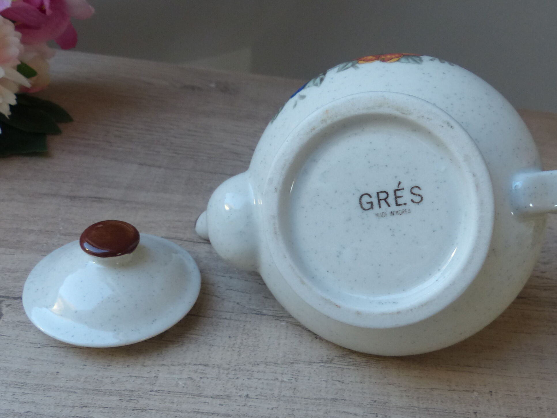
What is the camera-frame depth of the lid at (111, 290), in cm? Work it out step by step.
Edge pixels: (24, 283), (201, 283)
Physical size across the line of sight ≈ 9.1 cm
Apparent size = 201 − 24 = 177 px
Focal length ≈ 550 px
Distance from the camera = focal length × physical size ÷ apparent size = 550 × 9.1 ÷ 177 = 28.3 cm
